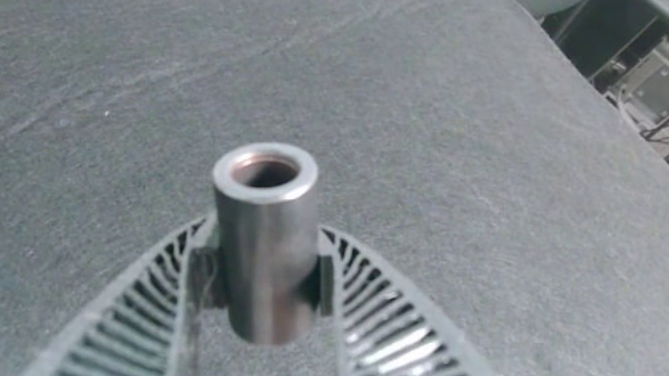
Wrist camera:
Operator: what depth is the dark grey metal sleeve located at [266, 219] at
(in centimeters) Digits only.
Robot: 11.3
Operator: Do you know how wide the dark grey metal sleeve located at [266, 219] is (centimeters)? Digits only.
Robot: 2.0
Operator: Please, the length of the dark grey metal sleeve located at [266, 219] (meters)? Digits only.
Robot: 0.044
